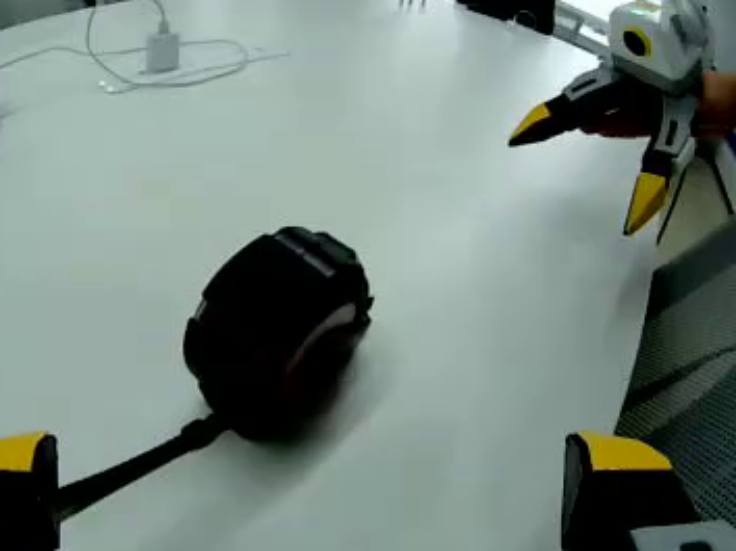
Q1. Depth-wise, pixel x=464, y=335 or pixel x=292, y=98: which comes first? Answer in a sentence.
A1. Comparing pixel x=464, y=335 and pixel x=292, y=98, the smaller distance from the camera belongs to pixel x=464, y=335.

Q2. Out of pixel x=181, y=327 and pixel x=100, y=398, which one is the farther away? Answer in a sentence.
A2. Comparing pixel x=181, y=327 with pixel x=100, y=398, the object at greater depth is pixel x=181, y=327.

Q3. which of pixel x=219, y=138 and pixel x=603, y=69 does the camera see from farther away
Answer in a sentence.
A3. In this photo, of pixel x=219, y=138 and pixel x=603, y=69, the more distant one is pixel x=219, y=138.

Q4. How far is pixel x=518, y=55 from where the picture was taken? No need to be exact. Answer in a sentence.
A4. Looking through the camera, pixel x=518, y=55 is about 104 centimeters away.

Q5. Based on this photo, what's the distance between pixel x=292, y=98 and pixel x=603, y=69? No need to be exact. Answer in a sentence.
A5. From pixel x=292, y=98 to pixel x=603, y=69 it is 35 centimeters.

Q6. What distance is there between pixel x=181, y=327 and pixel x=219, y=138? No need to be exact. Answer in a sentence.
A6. The segment joining pixel x=181, y=327 and pixel x=219, y=138 has a length of 23 centimeters.

